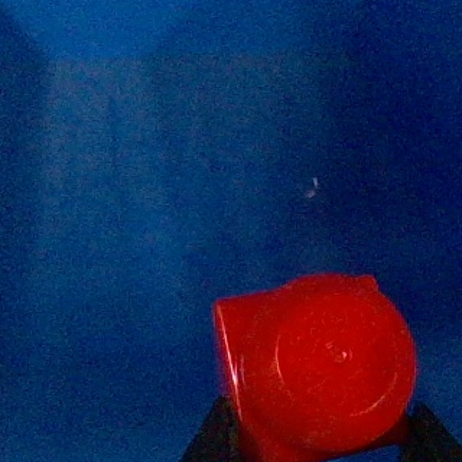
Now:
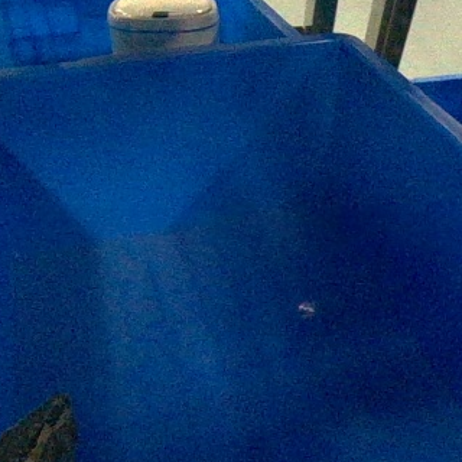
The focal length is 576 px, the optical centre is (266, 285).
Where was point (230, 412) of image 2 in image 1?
[179, 309]
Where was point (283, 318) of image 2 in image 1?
[270, 197]
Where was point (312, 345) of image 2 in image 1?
[302, 237]
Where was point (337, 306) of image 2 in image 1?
[343, 191]
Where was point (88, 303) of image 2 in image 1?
[23, 144]
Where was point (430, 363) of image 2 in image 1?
[451, 282]
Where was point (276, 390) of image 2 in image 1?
[245, 289]
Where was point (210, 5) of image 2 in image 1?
out of view
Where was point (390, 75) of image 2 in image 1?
out of view
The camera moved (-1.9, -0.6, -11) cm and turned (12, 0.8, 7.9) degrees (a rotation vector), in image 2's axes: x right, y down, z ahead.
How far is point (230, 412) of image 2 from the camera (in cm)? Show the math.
In image 1: (179, 309)
Lens distortion: small
Corrected for the turn = (179, 309) rotated by (-12, -0.8, -7.9) degrees = (180, 445)
Shift in x = 180 - 230 = -50 px
Pixels from centre = 180 - 266 = -86 px
Depth = (focal length * move right - pixels from centre * move ahead) / shift = (576 * (-1.9) - (-86) * (-11)) / (-50) = (-1094.4 - 946) / (-50) = -2040.4 / (-50) = 40.8 cm
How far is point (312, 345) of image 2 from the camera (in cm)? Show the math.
In image 1: (302, 237)
Lens distortion: small
Corrected for the turn = (302, 237) rotated by (-12, -0.8, -7.9) degrees = (295, 354)
Shift in x = 295 - 312 = -17 px
Pixels from centre = 295 - 266 = 29 px
Depth = (focal length * move right - pixels from centre * move ahead) / shift = (576 * (-1.9) - 29 * (-11)) / (-17) = (-1094.4 - (-319)) / (-17) = -775.4 / (-17) = 45.6 cm
